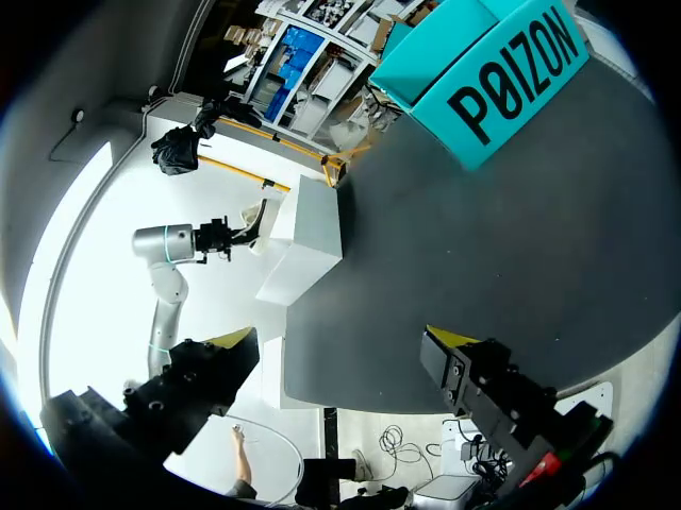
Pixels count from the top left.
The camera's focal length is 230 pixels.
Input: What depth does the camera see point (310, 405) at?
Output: approx. 113.0 cm
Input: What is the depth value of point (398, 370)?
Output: approx. 32.6 cm
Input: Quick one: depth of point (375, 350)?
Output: approx. 38.8 cm
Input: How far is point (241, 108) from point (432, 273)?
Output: approx. 224.3 cm
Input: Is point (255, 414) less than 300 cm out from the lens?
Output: yep
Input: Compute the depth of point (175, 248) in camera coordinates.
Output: approx. 46.0 cm
